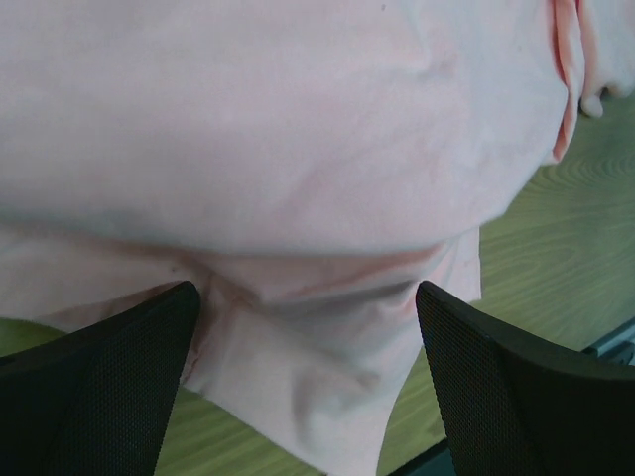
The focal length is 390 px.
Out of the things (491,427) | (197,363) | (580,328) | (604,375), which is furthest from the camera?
(580,328)

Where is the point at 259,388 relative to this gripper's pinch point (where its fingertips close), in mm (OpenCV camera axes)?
(-21, 47, 25)

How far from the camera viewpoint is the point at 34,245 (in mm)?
121

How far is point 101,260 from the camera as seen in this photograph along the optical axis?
132 millimetres

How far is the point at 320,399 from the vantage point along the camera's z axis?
19.0 centimetres

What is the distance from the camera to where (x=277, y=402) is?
7.08 inches

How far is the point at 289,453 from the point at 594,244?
1.155 feet

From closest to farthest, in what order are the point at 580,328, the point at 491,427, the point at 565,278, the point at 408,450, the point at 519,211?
the point at 491,427 < the point at 408,450 < the point at 519,211 < the point at 565,278 < the point at 580,328

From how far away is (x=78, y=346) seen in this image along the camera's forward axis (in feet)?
0.28

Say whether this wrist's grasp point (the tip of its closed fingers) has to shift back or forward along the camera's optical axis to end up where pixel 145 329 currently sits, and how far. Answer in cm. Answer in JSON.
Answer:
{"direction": "back", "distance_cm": 4.2}

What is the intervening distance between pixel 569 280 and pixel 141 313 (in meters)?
0.37

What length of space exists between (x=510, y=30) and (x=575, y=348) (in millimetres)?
323

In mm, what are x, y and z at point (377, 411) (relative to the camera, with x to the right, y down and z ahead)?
(31, 92, 212)

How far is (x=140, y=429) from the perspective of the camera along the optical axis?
0.10 meters

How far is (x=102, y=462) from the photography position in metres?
0.09

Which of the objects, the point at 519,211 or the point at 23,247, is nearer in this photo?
the point at 23,247

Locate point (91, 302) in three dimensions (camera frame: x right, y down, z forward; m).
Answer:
(-0.079, 0.021, 0.133)

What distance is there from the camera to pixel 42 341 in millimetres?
126

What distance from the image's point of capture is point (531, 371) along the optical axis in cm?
6.9

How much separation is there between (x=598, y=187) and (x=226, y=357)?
0.37 m

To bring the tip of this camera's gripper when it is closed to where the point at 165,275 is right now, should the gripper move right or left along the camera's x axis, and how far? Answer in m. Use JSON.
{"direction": "left", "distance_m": 0.052}

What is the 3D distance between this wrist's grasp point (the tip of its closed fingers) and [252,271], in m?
0.02

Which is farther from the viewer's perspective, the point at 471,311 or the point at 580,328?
the point at 580,328

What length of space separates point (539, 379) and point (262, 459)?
15.9cm

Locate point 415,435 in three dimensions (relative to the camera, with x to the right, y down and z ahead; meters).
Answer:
(0.063, 0.128, 0.255)

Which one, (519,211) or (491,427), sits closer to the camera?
(491,427)

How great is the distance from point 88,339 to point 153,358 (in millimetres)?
25
